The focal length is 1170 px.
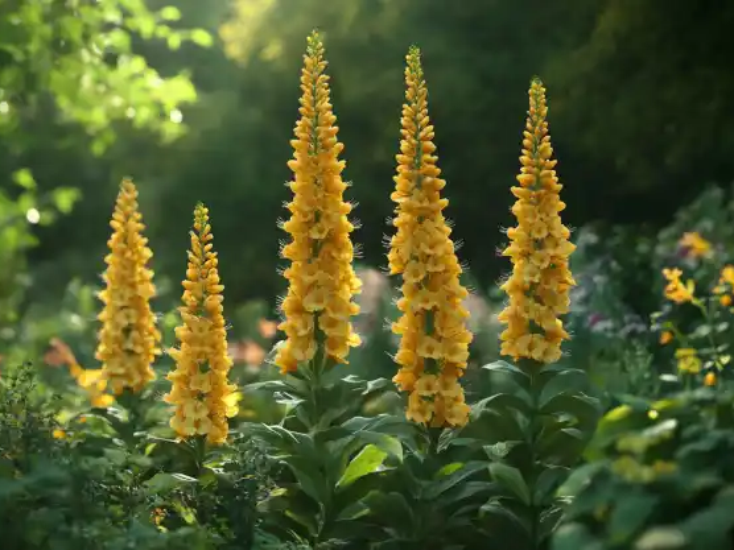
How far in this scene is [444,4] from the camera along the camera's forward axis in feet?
44.5

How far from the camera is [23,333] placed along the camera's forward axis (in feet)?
38.9

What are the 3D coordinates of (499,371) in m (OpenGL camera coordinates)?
(0.52, -0.38, -4.60)

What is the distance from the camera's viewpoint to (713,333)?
704 cm

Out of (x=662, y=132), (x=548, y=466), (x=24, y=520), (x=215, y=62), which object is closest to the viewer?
(x=24, y=520)

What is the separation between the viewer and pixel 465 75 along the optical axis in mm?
12927

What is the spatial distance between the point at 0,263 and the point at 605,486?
732cm

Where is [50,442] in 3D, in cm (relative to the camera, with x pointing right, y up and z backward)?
(-111, -59, -410)

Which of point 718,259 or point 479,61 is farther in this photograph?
point 479,61

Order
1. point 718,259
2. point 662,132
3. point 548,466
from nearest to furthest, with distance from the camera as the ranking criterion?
point 548,466, point 718,259, point 662,132

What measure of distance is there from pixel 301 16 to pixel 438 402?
429 inches

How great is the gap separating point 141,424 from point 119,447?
0.59 metres

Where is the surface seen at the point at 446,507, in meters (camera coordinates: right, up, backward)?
(0.31, -0.91, -4.56)

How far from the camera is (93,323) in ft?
31.5

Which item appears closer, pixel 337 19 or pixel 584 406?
pixel 584 406

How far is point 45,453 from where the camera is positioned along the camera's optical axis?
12.9 ft

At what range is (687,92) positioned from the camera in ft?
38.3

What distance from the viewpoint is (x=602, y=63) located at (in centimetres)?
1221

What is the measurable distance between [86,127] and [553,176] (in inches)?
222

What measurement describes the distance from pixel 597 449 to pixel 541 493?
1257 millimetres

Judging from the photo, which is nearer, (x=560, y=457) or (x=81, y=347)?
(x=560, y=457)

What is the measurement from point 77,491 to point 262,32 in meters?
12.0

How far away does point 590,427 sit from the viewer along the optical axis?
4590 mm
